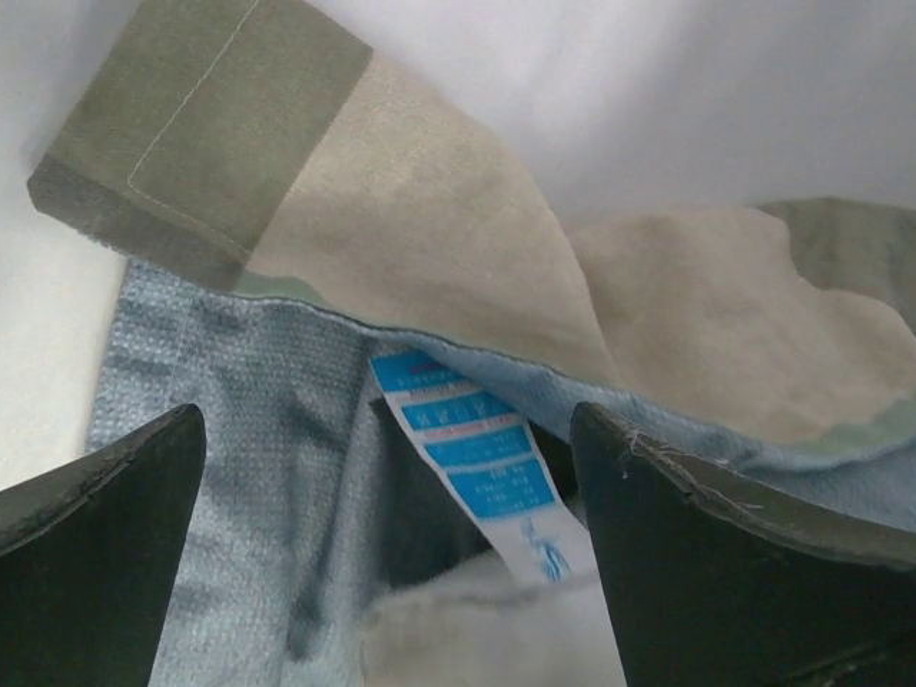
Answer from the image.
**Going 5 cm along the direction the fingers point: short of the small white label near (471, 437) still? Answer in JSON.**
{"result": false}

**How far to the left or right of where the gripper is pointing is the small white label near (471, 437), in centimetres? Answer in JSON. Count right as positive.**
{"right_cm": 2.6}

